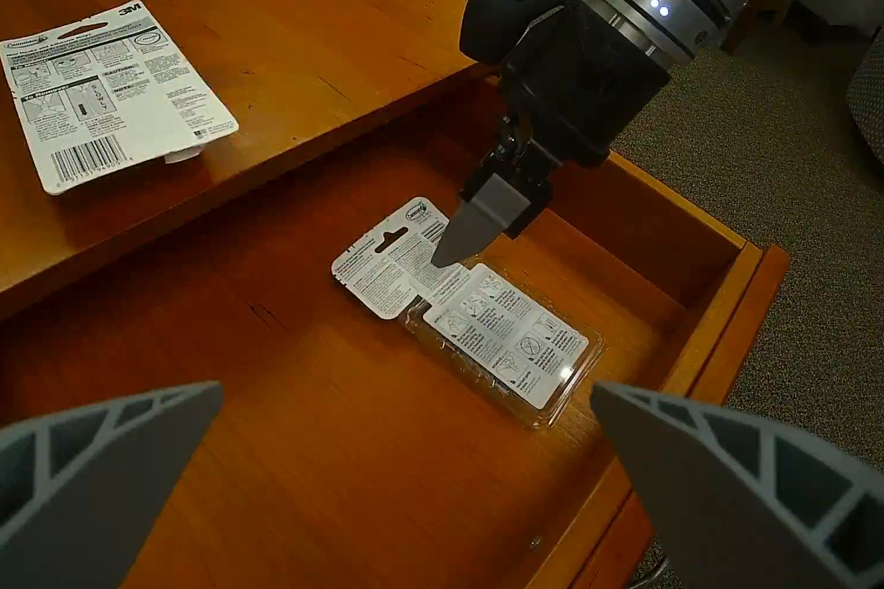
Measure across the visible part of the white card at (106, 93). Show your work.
Real span ≈ 9.8 cm
Edges: (20, 121), (192, 66)
Span in pixels = √((192 − 20)² + (121 − 66)²) = 181 px
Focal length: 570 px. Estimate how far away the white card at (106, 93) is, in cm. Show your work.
Distance from the camera = focal length × real span / span in pixels = 570 × 9.8 / 181 = 30.9 cm
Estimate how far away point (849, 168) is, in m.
1.716
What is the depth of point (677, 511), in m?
0.082
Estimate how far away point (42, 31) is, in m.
0.343
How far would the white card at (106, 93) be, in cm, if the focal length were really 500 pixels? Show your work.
Distance from the camera = focal length × real span / span in pixels = 500 × 9.8 / 181 = 27.1 cm
